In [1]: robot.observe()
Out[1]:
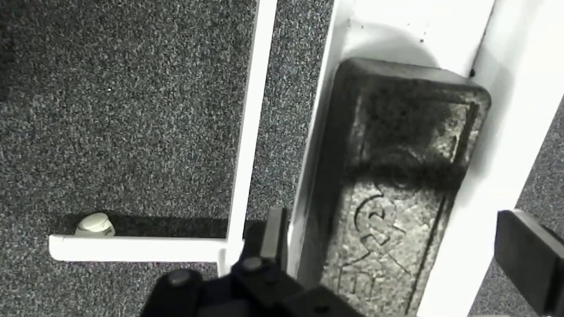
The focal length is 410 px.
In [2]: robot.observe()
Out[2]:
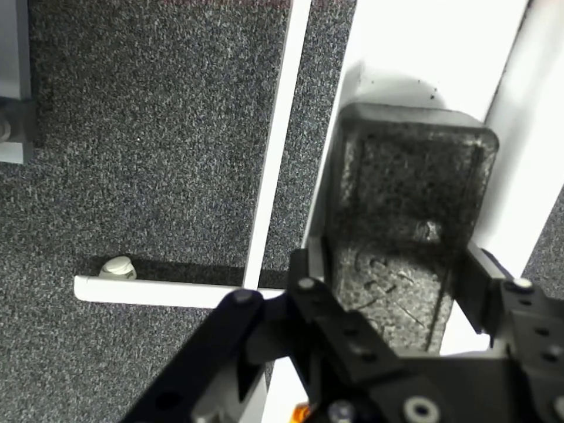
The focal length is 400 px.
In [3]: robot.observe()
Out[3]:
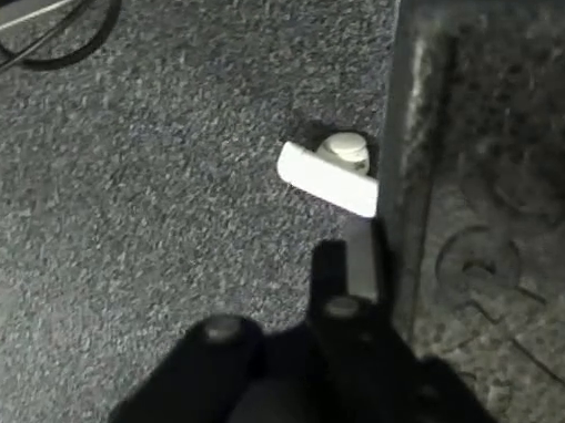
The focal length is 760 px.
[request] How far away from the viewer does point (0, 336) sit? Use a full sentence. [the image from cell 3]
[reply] Looking through the camera, point (0, 336) is about 165.3 cm away.
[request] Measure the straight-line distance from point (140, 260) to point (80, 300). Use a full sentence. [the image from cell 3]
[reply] The estimated distance from point (80, 300) to point (140, 260) is 19.0 cm.
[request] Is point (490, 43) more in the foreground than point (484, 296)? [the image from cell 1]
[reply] Yes.
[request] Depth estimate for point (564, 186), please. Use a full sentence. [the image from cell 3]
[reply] Point (564, 186) lies at roughly 13.8 cm from the camera.
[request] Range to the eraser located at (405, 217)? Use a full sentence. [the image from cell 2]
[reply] The distance between the lens and the eraser located at (405, 217) is 13.9 cm.
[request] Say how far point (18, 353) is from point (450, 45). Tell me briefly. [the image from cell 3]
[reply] Straight-line distance, point (18, 353) to point (450, 45): 167.2 cm.
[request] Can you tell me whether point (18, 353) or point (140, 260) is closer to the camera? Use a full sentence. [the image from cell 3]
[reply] Of point (140, 260) and point (18, 353), the one nearer the lens is point (140, 260).
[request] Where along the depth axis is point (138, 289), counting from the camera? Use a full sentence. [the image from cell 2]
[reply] The camera sees point (138, 289) at a depth of 94.6 cm.
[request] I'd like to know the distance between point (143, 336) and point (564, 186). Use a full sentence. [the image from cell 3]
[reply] The segment joining point (143, 336) and point (564, 186) has a length of 143.4 cm.
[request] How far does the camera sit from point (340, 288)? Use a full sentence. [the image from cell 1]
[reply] Point (340, 288) is at a depth of 16.2 cm.
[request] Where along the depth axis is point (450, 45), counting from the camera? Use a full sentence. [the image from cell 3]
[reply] Measured from the camera, point (450, 45) is 12.9 cm away.
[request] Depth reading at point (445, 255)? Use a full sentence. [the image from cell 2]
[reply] Point (445, 255) has a depth from the camera of 14.4 cm.
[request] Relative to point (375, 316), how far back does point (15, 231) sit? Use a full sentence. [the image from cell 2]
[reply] The additional distance from the camera to point (15, 231), beyond point (375, 316), is 80.1 cm.
